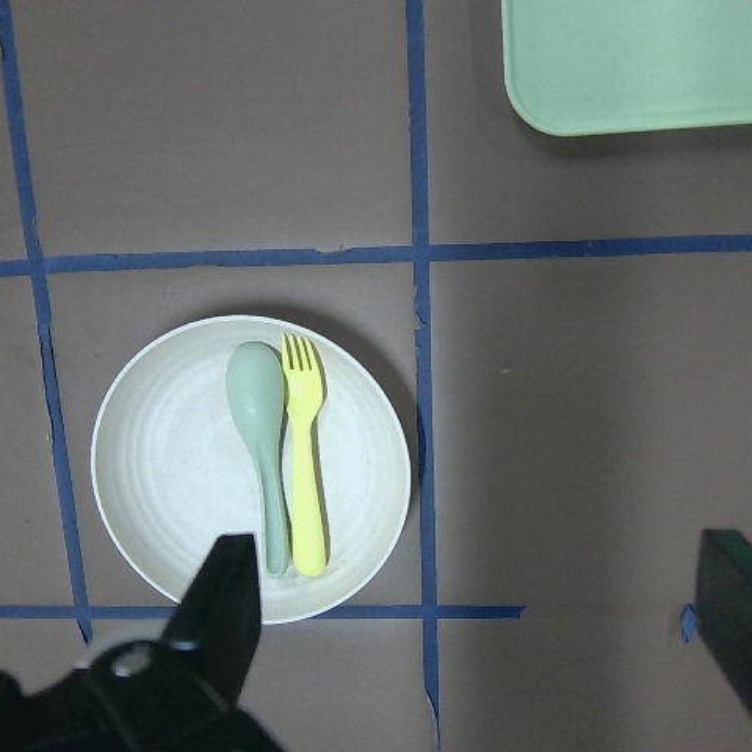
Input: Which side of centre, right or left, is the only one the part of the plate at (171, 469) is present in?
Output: left
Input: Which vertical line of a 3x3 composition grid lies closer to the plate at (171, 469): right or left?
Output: left
